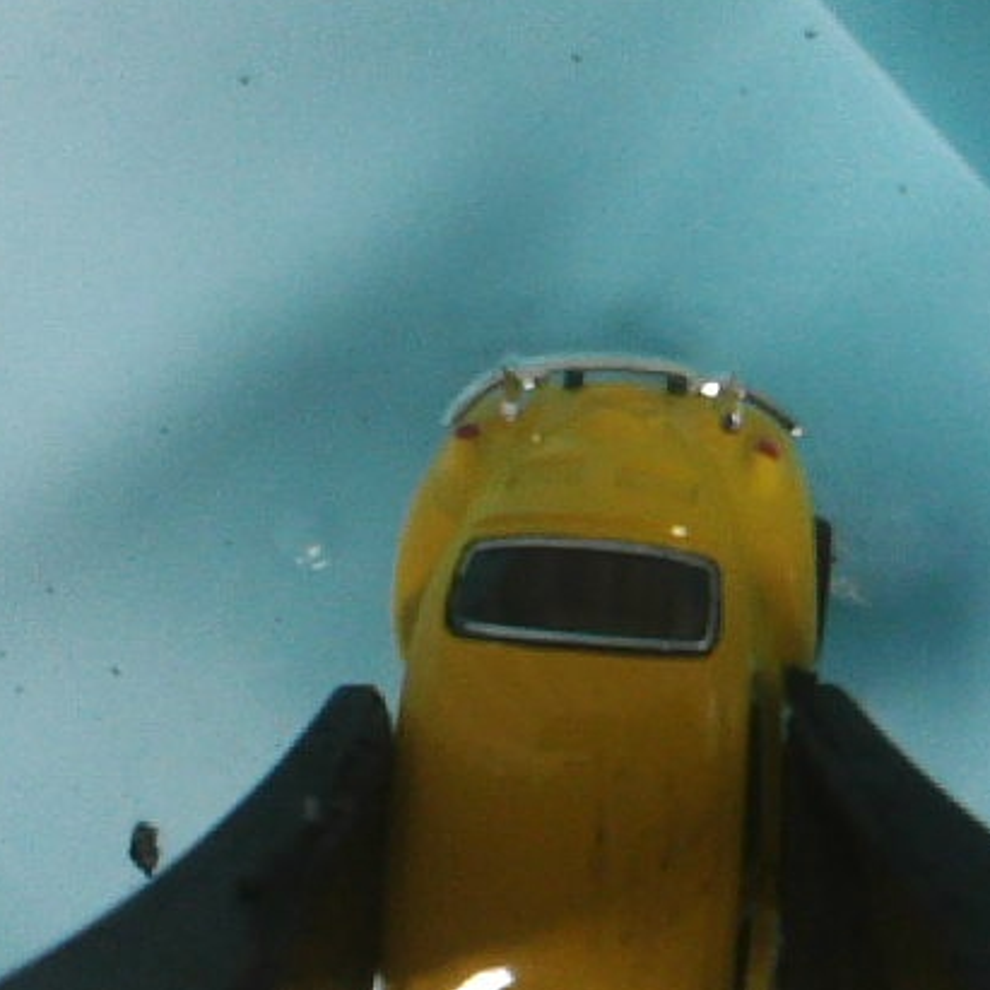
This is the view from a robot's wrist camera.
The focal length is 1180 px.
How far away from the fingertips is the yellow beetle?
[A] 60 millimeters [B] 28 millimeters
[B]
